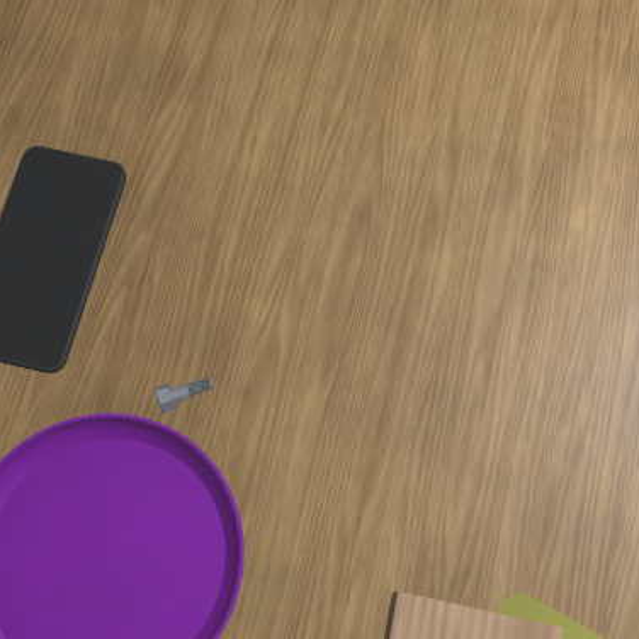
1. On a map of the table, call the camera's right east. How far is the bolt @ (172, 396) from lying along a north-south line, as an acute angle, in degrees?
72
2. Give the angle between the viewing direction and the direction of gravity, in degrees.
18
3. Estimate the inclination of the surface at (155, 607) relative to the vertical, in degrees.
90
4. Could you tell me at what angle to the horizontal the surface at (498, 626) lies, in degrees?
0
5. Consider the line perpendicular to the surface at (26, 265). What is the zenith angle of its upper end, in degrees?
0
